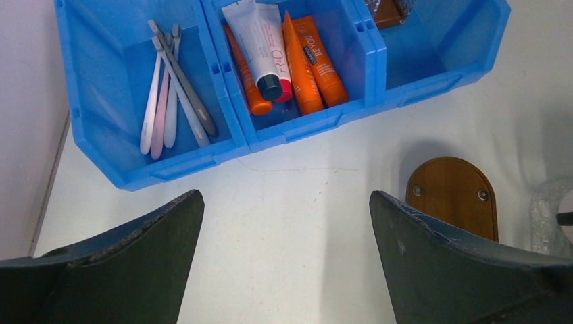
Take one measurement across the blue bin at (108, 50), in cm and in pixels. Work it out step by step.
Physical size ≈ 15.0 cm
Edges: (69, 104), (216, 56)
Size in pixels = sqrt((216 - 69)^2 + (104 - 56)^2) = 155 px
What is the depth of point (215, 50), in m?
0.29
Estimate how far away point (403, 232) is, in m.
0.11
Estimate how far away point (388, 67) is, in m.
0.41
